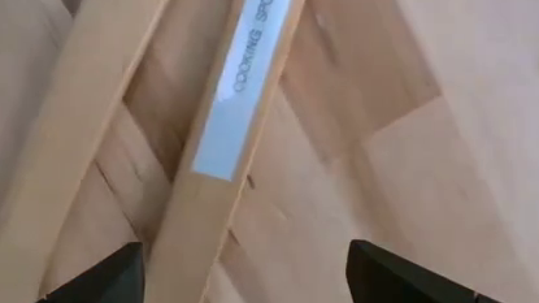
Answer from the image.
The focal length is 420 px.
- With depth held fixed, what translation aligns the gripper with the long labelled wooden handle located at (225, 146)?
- 0.007 metres left and 0.022 metres up, then it's aligned.
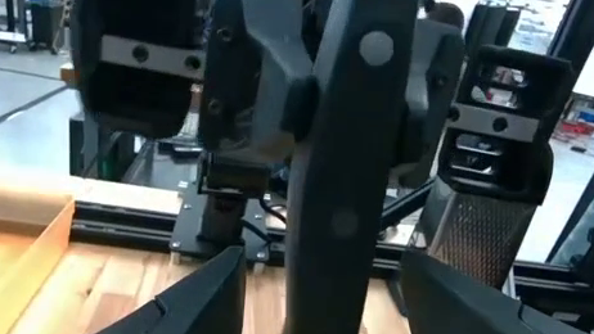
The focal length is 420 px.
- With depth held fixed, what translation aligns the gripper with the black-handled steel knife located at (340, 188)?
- 0.001 metres right and 0.028 metres up, then it's aligned.
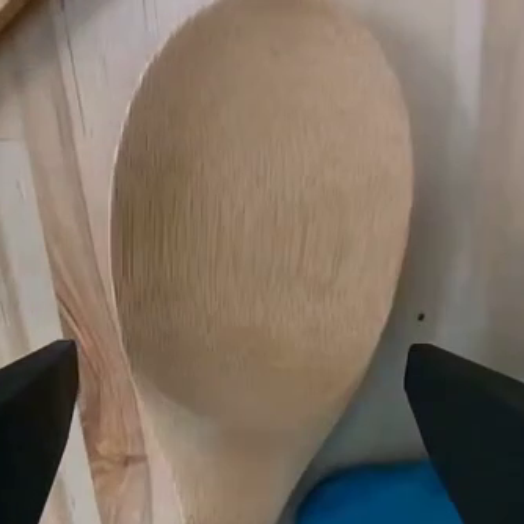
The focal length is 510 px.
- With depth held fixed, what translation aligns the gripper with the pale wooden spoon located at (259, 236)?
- 0.003 metres right and 0.029 metres up, then it's aligned.
